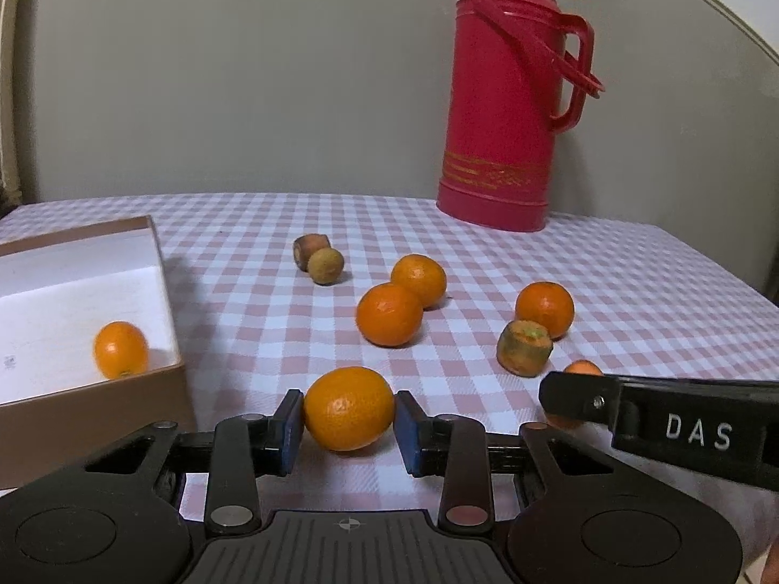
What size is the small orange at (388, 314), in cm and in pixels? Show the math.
Actual span ≈ 3.5 cm
Opposite edges: (371, 342), (406, 289)
Apparent span = √((406 − 371)² + (342 − 289)²) = 64 px
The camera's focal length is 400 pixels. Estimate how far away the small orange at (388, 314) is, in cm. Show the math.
Distance = focal length × actual span ÷ apparent span = 400 × 3.5 ÷ 64 = 21.9 cm
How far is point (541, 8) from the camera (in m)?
0.326
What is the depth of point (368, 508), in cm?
13.6
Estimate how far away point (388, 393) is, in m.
0.145
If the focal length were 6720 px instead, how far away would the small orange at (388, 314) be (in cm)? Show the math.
Distance = focal length × actual span ÷ apparent span = 6720 × 3.5 ÷ 64 = 367.5 cm
